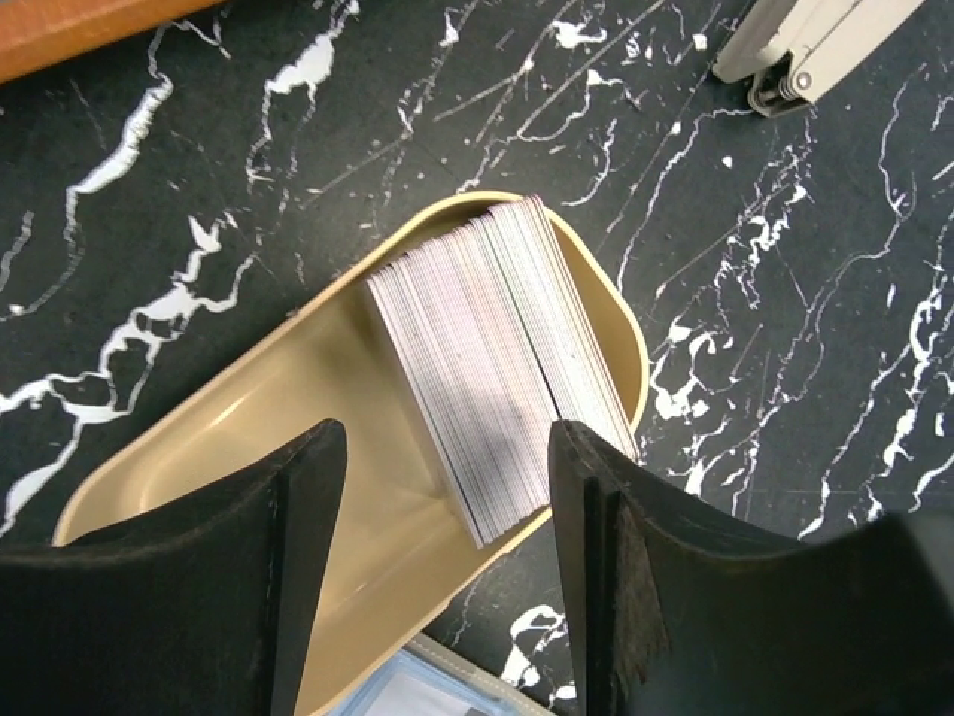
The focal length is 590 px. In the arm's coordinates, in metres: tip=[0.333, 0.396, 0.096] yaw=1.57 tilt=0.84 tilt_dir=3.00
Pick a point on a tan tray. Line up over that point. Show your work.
Tan tray: pixel (403, 558)
Spot straight below the gripper: (439, 421)
Gap right in the image: about -0.008 m
Gap up in the image: about -0.060 m
Image right, in the arm's axes = (cos(yaw), sin(yaw)) = (cos(1.57), sin(1.57)) = (0.001, 1.000)
Image up, in the arm's axes = (-sin(yaw), cos(yaw)) = (-1.000, 0.001)
Move = gap right * image right + gap up * image up = -0.008 * (0.001, 1.000) + (-0.060) * (-1.000, 0.001) = (0.060, -0.008) m
New position = tip + move = (0.333, 0.396) + (0.060, -0.008) = (0.393, 0.388) m
Length of the move = sqrt(0.060^2 + (-0.008)^2) = 0.061 m
Lined up to begin with (within 0.02 m)? 0.061 >= 0.02, so no
